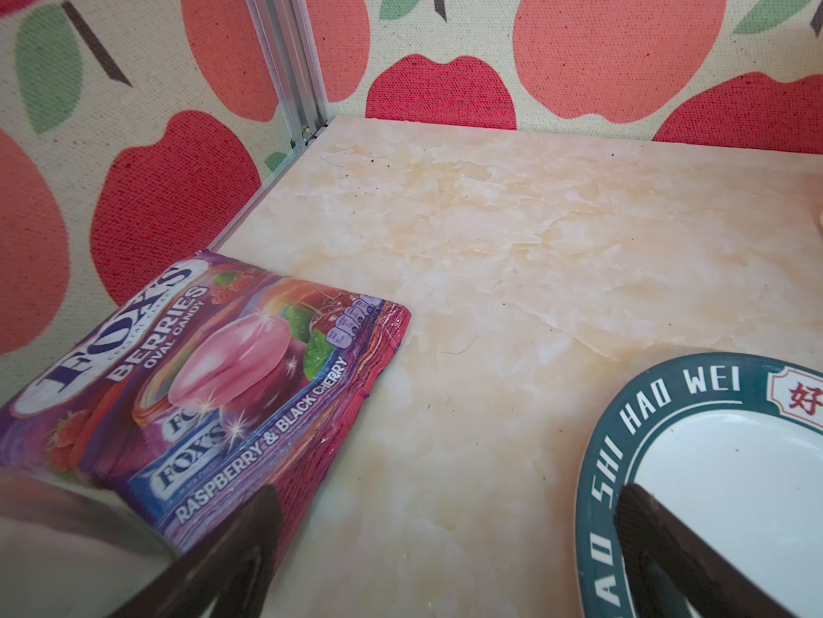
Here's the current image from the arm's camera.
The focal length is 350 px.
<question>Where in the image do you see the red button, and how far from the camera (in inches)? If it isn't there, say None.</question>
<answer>None</answer>
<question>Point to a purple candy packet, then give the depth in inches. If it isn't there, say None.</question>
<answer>x=203, y=364, 5.9 inches</answer>
